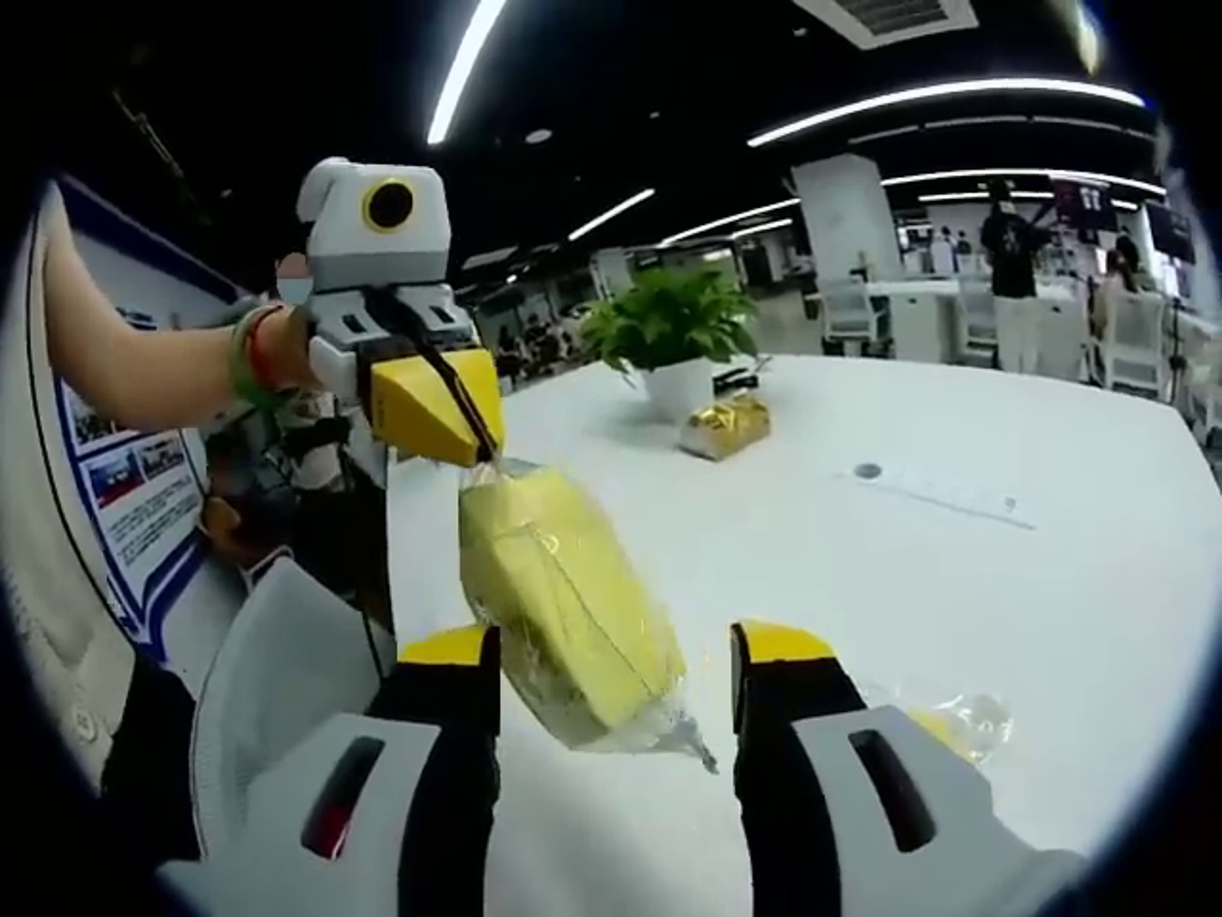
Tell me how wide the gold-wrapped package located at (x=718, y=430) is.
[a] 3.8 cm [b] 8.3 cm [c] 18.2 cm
[b] 8.3 cm

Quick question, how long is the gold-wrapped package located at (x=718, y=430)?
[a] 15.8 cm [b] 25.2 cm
[a] 15.8 cm

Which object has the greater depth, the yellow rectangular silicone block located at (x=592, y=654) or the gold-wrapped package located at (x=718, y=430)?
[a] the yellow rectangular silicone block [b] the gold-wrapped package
[b] the gold-wrapped package

